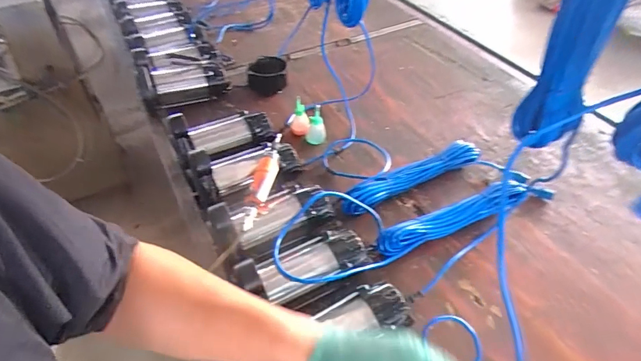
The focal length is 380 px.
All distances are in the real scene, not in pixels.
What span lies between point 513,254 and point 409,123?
42.0 centimetres

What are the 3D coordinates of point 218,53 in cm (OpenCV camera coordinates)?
(-30.1, -37.5, 112.7)

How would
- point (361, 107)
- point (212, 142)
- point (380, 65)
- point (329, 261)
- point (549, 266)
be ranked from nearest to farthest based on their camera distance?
point (329, 261)
point (549, 266)
point (212, 142)
point (361, 107)
point (380, 65)

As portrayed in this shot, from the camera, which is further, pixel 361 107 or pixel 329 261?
pixel 361 107

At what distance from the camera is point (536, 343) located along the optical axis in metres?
0.65

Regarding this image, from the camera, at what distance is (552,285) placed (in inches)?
28.69

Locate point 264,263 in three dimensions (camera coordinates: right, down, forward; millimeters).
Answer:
(-96, 143, 654)

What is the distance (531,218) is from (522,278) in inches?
5.82

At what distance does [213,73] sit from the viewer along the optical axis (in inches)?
40.93

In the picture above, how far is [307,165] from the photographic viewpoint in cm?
89.4

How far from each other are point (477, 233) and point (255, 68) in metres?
0.73

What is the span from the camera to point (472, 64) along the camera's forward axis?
1.23 m

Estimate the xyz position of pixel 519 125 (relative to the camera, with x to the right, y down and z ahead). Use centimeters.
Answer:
(25.7, -7.1, 49.1)

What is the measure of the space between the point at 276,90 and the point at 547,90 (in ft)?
2.59

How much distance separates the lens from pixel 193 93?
106.2cm

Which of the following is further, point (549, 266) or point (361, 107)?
point (361, 107)

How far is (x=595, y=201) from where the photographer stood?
0.86 metres

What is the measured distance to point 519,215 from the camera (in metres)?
0.81

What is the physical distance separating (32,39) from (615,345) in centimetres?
172.8

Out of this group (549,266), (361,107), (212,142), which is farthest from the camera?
(361,107)

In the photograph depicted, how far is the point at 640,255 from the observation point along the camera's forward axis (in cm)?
76.4

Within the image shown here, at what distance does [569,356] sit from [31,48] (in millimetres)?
1665

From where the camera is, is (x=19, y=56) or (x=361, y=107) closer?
(x=361, y=107)
